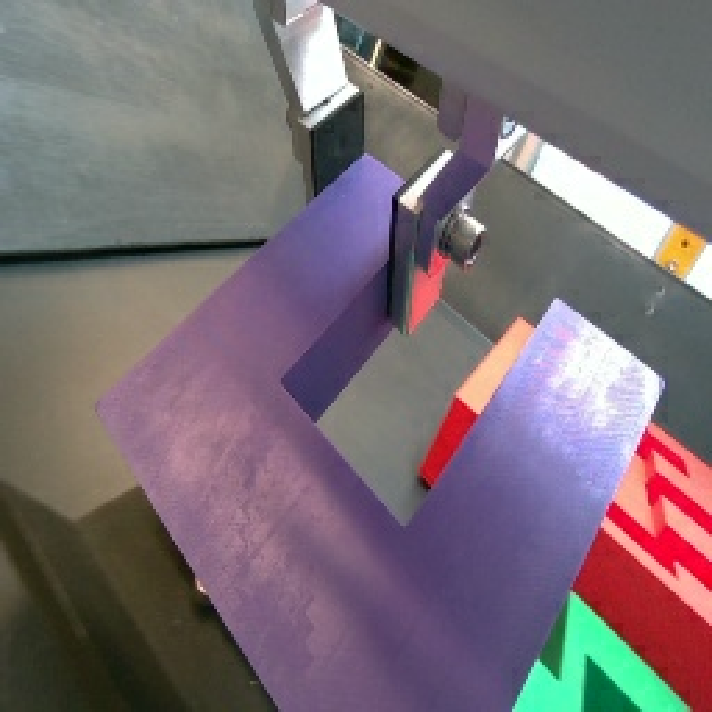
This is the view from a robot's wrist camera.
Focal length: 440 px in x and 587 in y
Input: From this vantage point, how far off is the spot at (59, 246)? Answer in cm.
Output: 26.5 centimetres
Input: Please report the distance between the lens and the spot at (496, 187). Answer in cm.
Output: 53.0 centimetres
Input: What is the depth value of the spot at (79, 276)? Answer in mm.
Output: 268 millimetres
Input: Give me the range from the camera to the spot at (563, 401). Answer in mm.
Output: 104 millimetres
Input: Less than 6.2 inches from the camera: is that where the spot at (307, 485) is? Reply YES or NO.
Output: YES
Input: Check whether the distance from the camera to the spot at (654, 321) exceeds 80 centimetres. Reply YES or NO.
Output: NO
